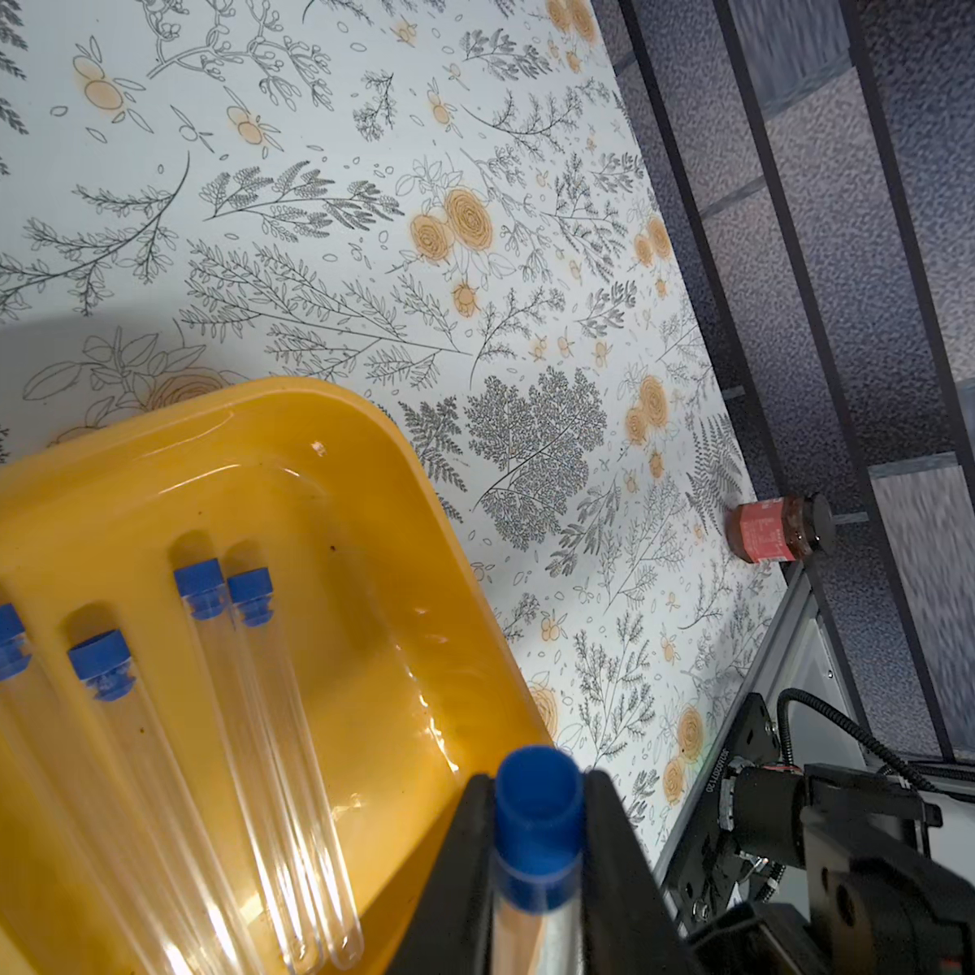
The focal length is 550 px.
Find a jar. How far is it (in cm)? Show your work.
Location: (782, 529)
Edge pixels: (774, 499), (786, 561)
Apparent span = √((786 - 774)² + (561 - 499)²) = 63 px
Physical span ≈ 5.5 cm
Depth = focal length · physical span / apparent span = 550 · 5.5 / 63 = 48.0 cm
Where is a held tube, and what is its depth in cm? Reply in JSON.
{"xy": [535, 917], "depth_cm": 8.2}
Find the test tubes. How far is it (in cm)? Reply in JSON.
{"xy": [165, 802], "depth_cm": 19.8}
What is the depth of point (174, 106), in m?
0.243
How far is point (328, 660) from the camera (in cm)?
25.1
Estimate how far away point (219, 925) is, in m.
0.204
